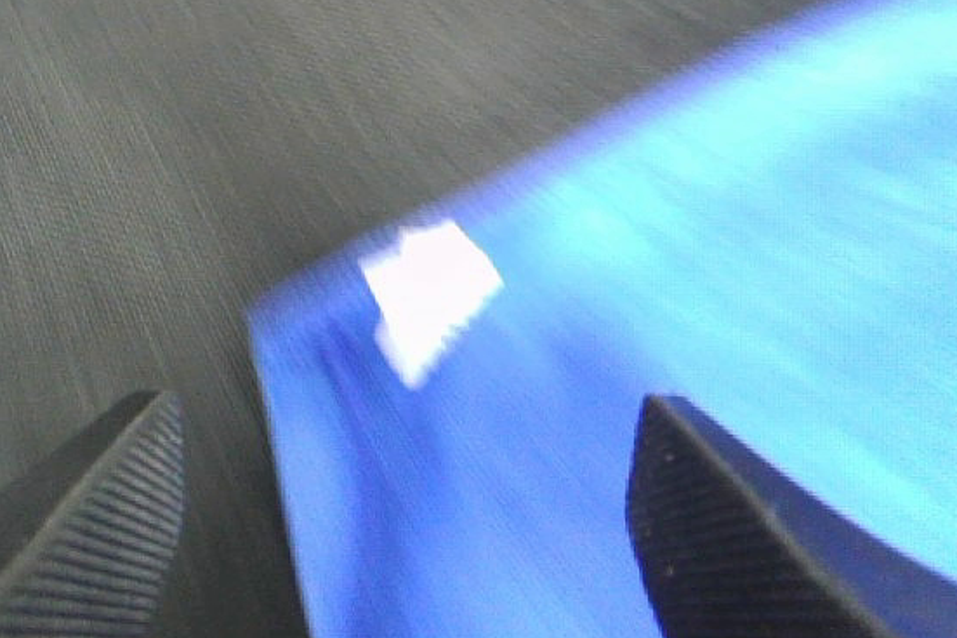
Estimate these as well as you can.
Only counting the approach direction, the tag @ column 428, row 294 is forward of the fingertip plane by 3 inches.
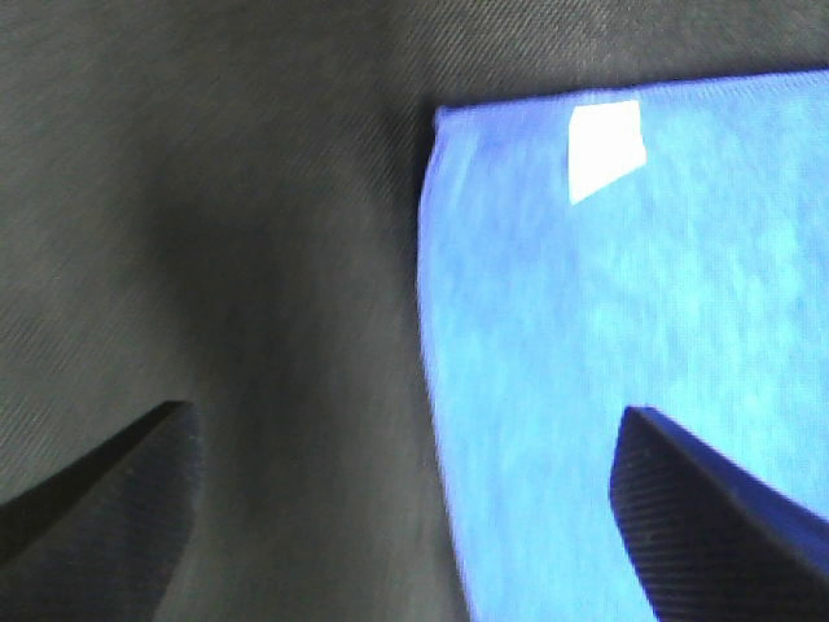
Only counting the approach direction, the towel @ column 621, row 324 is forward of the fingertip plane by 4 inches.
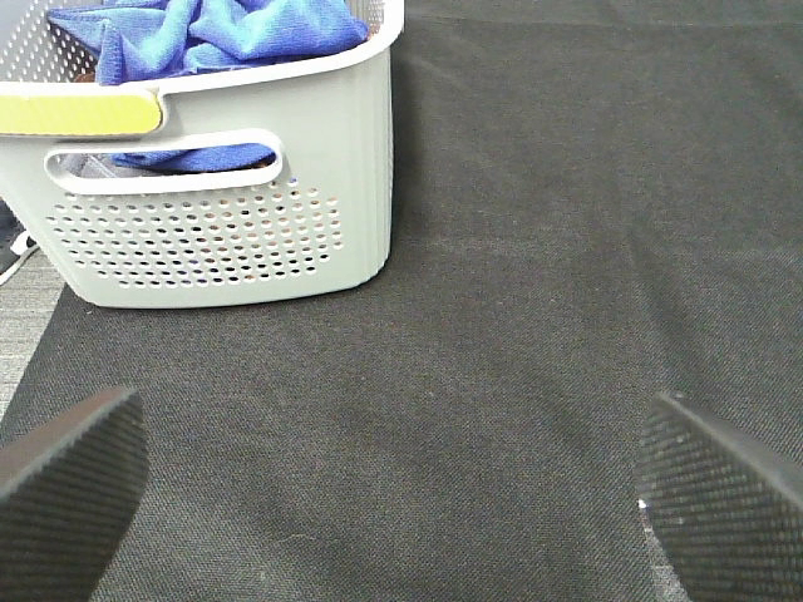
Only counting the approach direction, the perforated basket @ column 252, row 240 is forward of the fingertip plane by 11 inches.
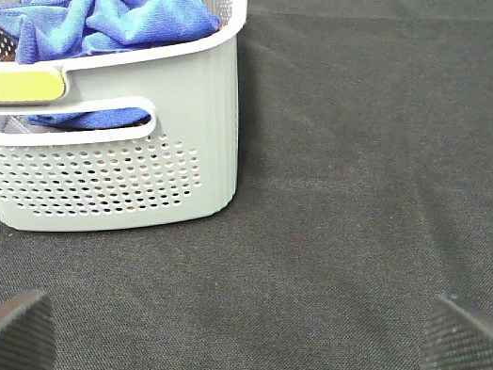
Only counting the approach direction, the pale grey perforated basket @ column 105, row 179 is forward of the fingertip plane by 10 inches.
